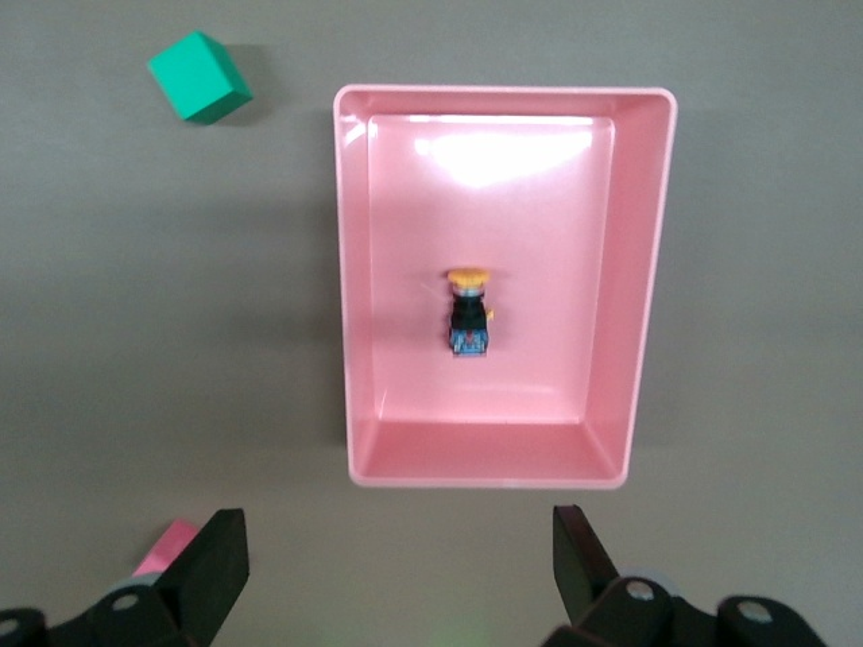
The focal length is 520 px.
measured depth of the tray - 18.7 inches.
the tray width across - 9.5 inches.
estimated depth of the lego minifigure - 19.0 inches.
